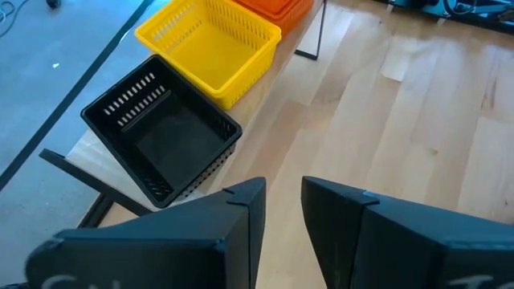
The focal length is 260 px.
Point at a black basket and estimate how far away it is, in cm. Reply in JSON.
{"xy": [165, 131], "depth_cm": 34.6}
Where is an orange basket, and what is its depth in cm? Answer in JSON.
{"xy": [283, 12], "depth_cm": 34.2}
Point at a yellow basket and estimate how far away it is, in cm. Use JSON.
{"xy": [214, 39], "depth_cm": 38.7}
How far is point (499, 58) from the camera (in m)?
0.51
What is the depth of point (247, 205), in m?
0.06
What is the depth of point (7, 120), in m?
1.51
